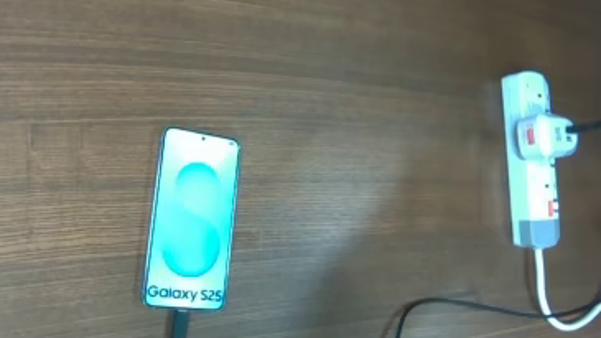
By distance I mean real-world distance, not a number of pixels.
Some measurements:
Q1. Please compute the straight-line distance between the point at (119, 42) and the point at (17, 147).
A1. roughly 11.7 centimeters

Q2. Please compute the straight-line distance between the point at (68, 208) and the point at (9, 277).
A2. roughly 6.4 centimeters

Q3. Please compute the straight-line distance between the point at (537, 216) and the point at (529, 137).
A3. roughly 9.2 centimeters

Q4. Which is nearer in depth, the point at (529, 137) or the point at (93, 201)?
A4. the point at (93, 201)

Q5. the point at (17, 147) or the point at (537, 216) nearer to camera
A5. the point at (17, 147)

